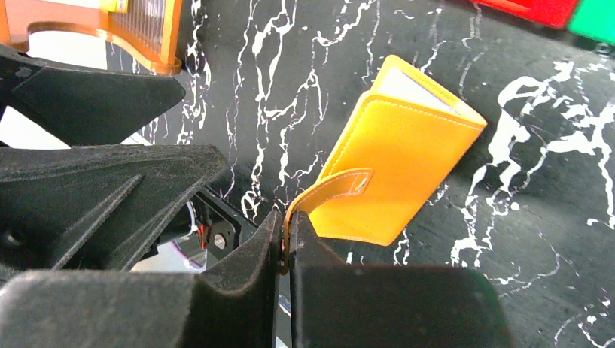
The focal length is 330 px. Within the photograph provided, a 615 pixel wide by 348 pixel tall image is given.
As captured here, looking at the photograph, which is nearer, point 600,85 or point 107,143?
point 600,85

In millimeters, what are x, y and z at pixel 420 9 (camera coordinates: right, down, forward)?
(71, -104, 206)

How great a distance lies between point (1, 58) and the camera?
0.160m

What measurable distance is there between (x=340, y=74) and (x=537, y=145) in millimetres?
139

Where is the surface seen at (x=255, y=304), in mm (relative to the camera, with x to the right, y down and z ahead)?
(-10, 25, 62)

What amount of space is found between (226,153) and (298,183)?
0.110 m

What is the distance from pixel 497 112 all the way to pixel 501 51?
1.33 inches

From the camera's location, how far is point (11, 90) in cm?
16.8

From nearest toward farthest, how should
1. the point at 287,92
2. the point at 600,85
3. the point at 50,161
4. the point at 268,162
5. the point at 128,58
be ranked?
the point at 50,161 → the point at 600,85 → the point at 287,92 → the point at 268,162 → the point at 128,58

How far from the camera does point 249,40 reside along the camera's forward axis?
1.012 feet

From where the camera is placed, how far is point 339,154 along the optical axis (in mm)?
170

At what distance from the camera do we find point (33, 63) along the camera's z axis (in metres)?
0.168

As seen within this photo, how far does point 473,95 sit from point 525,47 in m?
0.034

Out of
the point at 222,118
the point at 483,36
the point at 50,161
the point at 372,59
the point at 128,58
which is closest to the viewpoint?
the point at 50,161

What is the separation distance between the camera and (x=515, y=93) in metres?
0.184

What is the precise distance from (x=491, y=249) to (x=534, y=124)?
8.2 cm

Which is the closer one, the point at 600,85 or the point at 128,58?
the point at 600,85

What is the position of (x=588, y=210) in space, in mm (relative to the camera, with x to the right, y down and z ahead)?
(150, 19, 174)

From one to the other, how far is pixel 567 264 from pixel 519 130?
3.19 inches

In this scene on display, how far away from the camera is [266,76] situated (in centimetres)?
30.4

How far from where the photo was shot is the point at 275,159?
0.321 metres

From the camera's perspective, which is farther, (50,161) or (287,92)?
(287,92)

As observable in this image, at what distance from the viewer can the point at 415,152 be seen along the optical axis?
0.176m
